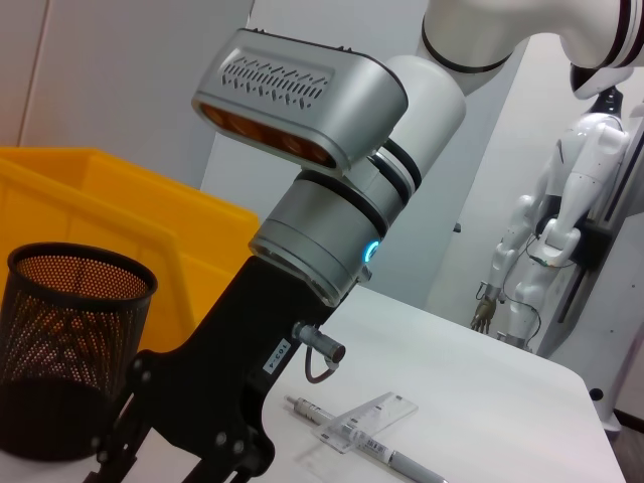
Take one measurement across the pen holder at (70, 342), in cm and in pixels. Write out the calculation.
Physical size ≈ 13.0 cm
Edge pixels: (55, 461), (86, 246)
Apparent size = √((86 − 55)² + (461 − 246)²) = 217 px
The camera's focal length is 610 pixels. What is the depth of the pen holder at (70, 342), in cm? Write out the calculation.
Distance = focal length × physical size / apparent size = 610 × 13.0 / 217 = 36.5 cm
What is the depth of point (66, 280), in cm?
39.7
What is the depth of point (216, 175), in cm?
94.0
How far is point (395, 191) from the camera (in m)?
0.297
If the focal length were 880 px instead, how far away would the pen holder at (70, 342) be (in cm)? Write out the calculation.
Distance = focal length × physical size / apparent size = 880 × 13.0 / 217 = 52.7 cm
